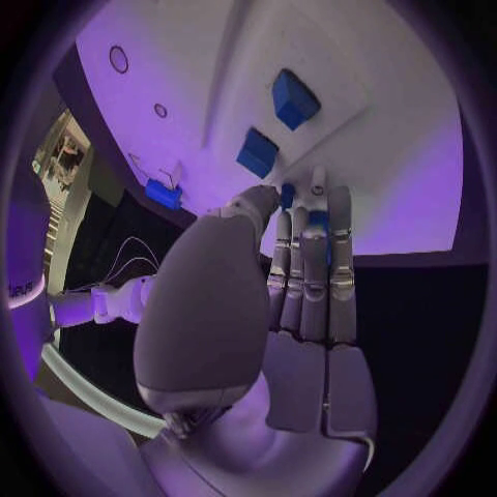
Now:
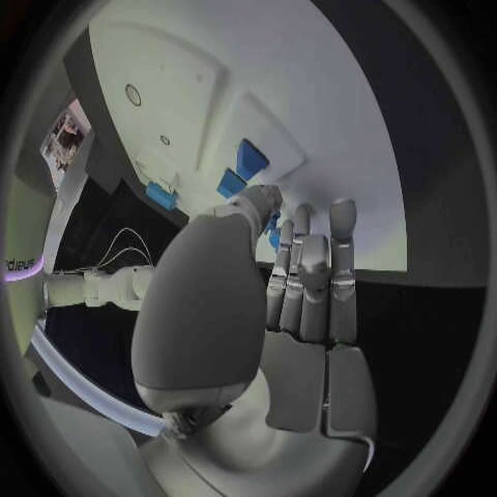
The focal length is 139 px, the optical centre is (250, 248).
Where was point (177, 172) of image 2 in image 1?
[179, 158]
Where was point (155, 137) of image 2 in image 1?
[148, 111]
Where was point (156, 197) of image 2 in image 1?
[158, 197]
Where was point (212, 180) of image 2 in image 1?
[227, 154]
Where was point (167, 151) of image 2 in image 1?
[164, 128]
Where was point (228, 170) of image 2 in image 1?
[252, 130]
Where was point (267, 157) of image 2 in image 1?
[318, 98]
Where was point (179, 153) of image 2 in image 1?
[180, 125]
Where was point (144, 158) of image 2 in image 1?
[138, 148]
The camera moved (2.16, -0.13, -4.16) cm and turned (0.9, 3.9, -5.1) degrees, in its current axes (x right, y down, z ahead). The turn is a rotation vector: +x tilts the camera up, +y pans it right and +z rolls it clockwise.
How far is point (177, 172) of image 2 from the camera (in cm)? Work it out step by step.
In image 1: (179, 158)
Lens distortion: too large to triangulate
Depth by eye ≈ 17.5 cm
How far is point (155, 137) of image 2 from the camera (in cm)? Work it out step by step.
In image 1: (148, 111)
Lens distortion: too large to triangulate
Depth by eye ≈ 11.6 cm
